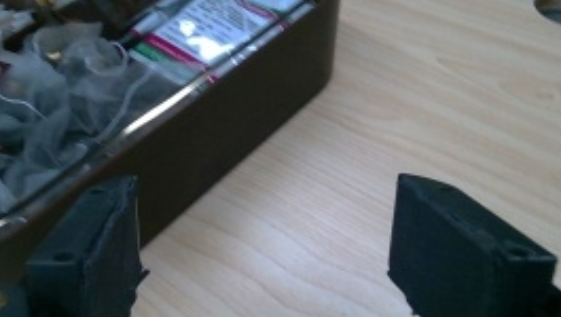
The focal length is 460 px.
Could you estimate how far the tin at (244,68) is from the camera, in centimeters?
20.7 cm

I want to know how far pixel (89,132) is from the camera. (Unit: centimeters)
19.6 cm

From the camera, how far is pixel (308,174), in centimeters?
24.2 cm

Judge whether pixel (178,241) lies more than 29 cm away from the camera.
no

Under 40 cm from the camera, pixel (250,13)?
yes

